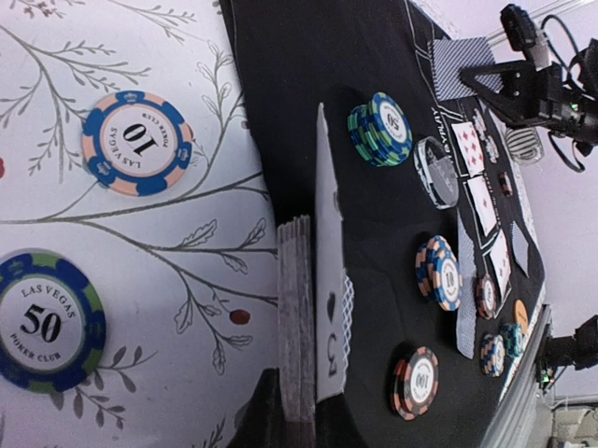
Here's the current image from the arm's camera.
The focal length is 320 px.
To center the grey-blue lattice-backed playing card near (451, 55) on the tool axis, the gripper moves 158 millimeters right and 123 millimeters up.
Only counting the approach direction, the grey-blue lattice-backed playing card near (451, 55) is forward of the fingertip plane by 255 millimeters.
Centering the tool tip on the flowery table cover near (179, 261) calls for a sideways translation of 39 millimeters left.
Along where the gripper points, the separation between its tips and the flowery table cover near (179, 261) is 21 millimeters.
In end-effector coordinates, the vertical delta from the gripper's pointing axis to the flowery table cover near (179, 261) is 32 millimeters up.
